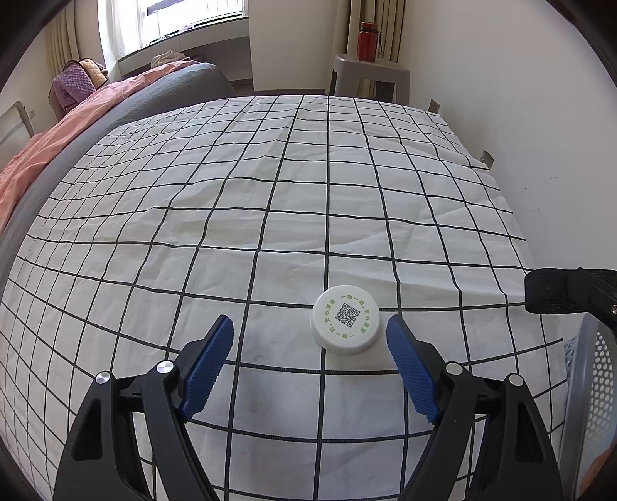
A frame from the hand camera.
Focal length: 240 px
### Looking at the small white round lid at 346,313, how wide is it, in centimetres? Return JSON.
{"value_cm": 3.8}

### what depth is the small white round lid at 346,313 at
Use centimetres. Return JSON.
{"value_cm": 12.6}

